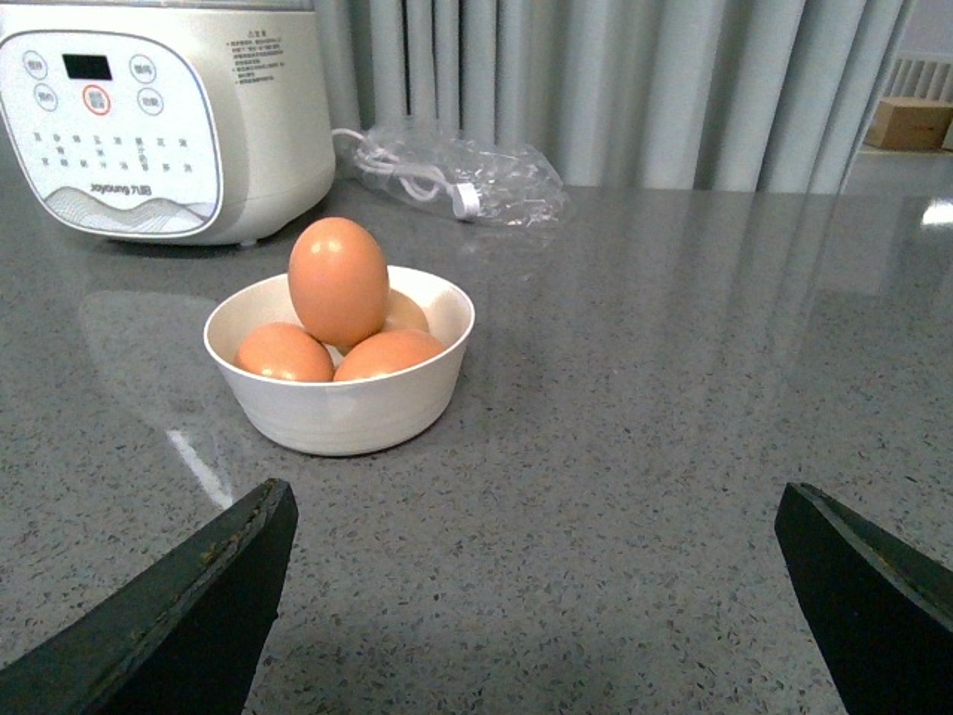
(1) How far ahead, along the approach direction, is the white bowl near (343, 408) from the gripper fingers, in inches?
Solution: 4.5 in.
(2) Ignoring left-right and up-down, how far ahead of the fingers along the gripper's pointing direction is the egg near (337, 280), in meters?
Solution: 0.151 m.
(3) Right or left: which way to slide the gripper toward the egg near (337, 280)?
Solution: Left.
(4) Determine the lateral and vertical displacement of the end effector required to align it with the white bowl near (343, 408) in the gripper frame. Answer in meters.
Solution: Left by 0.060 m, down by 0.059 m.
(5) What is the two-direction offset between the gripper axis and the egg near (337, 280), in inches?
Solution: Left by 2.6 in, down by 0.9 in.
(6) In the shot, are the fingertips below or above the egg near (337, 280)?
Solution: Below.
